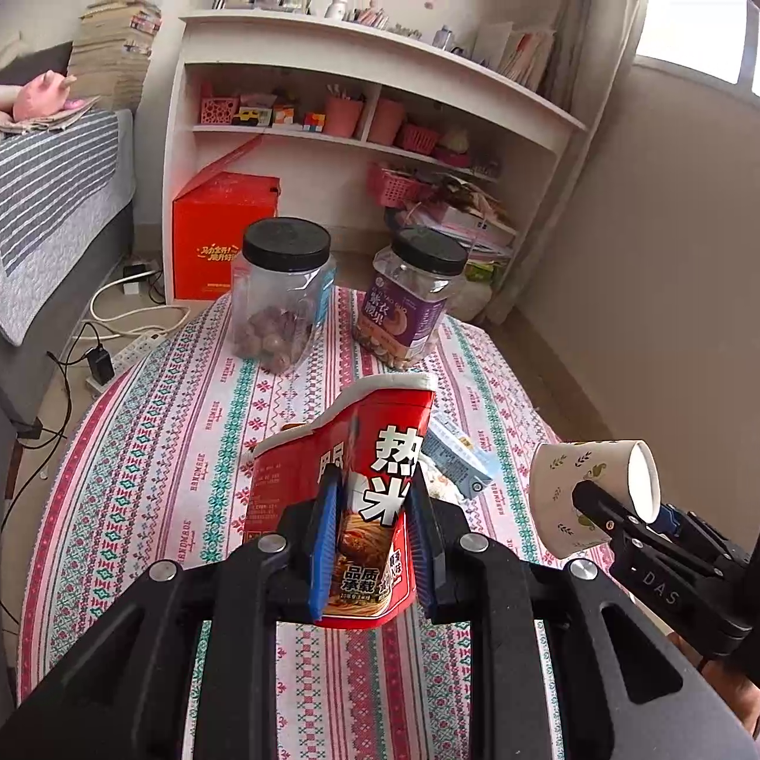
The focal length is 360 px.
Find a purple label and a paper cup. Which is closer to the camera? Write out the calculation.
Purple label: pixel (391, 307), depth ≈ 42.8 cm
Paper cup: pixel (621, 468), depth ≈ 16.4 cm
Comparison: 16.4 < 42.8
Answer: paper cup
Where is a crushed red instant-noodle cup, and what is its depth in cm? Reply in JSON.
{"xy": [372, 431], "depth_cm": 10.5}
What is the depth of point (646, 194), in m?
0.63
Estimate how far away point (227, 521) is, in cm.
27.9
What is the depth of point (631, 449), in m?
0.17
